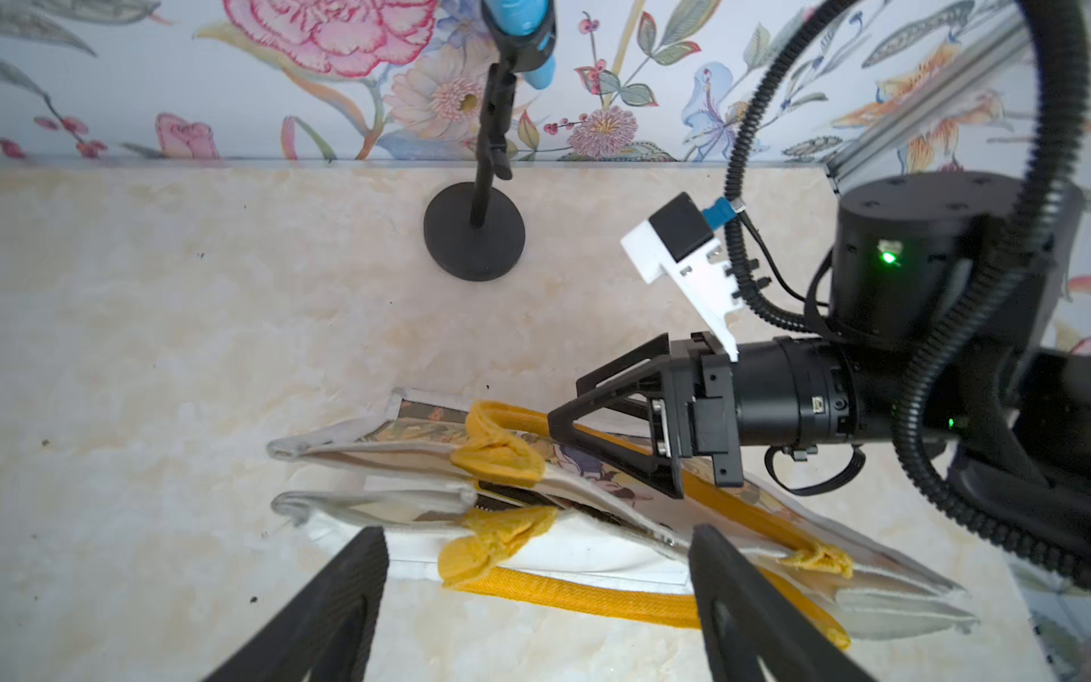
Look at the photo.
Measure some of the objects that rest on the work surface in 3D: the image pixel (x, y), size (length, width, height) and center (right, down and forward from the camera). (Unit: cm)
1. black metal stand: [474, 231], [10.4, 9.9, 18.7], [-5.7, -13.3, 34.0] cm

